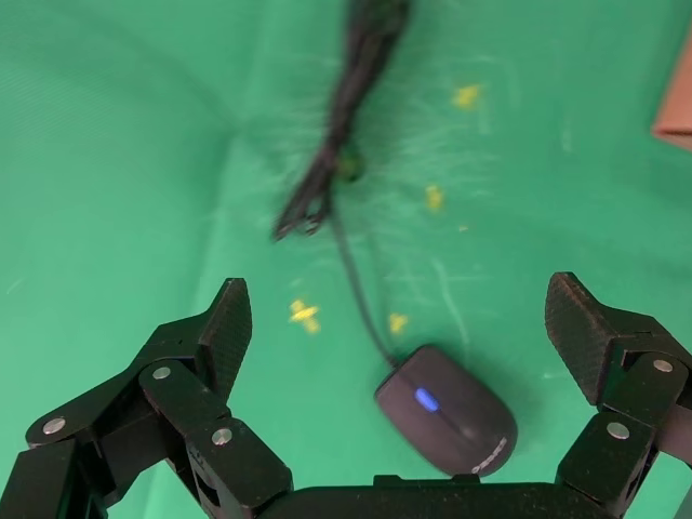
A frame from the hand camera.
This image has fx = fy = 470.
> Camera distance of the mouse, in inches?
The mouse sits 11.4 inches from the camera.
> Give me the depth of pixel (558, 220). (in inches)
Pixel (558, 220) sits 11.6 inches from the camera.
